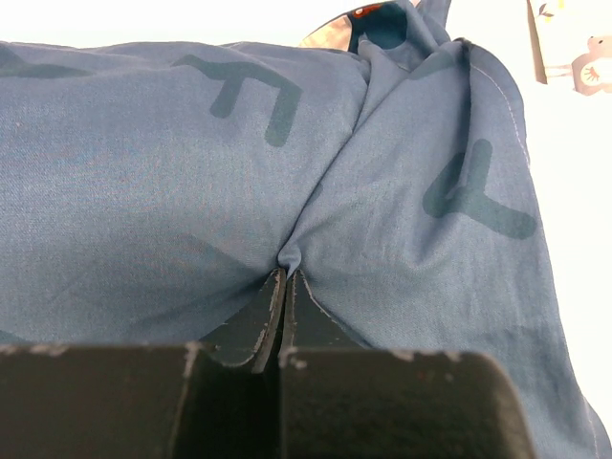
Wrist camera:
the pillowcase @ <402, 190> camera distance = 0.17 m
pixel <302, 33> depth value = 0.33 m
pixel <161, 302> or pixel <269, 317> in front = pixel <269, 317>
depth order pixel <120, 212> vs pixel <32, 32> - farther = pixel <32, 32>
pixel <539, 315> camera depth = 0.16 m
